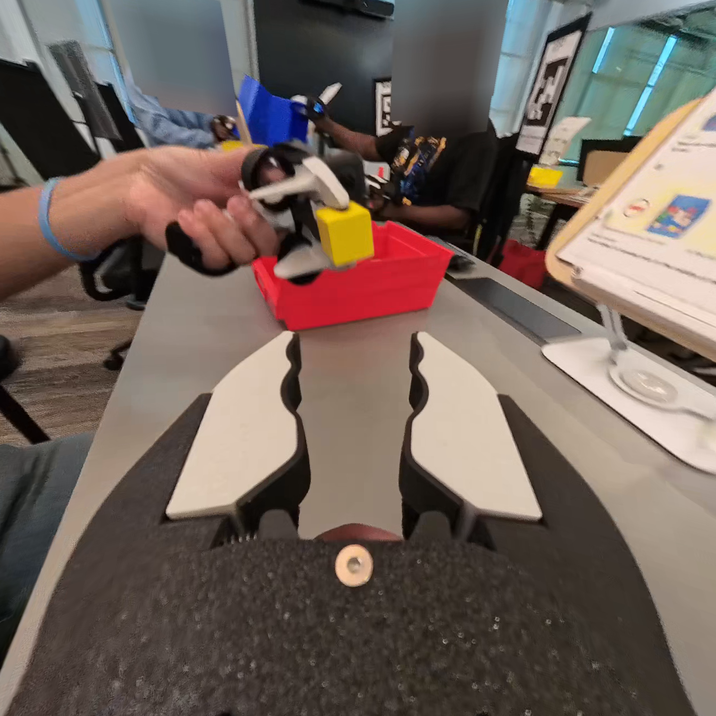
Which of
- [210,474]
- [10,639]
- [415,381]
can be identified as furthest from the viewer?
[10,639]

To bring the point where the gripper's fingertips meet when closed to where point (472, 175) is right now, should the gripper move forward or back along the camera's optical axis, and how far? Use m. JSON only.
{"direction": "forward", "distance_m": 1.030}

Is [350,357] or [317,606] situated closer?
[317,606]

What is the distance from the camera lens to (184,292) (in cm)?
51.7

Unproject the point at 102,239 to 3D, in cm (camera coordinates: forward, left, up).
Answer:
(26.4, 22.4, 10.4)

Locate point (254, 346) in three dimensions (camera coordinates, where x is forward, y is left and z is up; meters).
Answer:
(0.412, 0.141, 0.016)

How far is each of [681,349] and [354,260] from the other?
104.59 inches

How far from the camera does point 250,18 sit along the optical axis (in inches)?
137.15

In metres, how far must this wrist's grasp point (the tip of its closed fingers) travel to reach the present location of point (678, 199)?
0.420

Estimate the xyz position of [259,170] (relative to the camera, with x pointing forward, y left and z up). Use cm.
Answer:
(22.6, 7.4, 14.1)

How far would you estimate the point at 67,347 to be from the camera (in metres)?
1.441

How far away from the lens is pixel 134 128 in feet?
6.193

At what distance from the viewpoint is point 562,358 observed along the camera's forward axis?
446mm

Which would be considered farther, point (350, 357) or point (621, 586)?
point (350, 357)

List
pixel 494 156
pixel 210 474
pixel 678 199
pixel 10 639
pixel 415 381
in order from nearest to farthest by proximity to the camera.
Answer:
pixel 210 474 → pixel 415 381 → pixel 10 639 → pixel 678 199 → pixel 494 156

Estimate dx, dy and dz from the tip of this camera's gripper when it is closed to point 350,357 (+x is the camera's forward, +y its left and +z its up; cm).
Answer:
(26.9, 1.0, -0.9)

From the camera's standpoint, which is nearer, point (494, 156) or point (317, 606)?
point (317, 606)

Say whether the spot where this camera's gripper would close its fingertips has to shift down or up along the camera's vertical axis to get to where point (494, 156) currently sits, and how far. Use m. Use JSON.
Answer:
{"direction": "up", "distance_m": 0.775}

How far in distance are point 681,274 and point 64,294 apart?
263.1cm

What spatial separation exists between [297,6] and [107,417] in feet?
13.301

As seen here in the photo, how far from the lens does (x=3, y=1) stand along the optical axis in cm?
297.3

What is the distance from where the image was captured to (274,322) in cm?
46.7

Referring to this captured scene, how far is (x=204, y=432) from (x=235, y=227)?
214mm

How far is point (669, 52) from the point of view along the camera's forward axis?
4355 mm

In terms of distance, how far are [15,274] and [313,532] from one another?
344 millimetres

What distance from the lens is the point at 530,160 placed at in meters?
0.960

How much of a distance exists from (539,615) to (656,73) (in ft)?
25.050
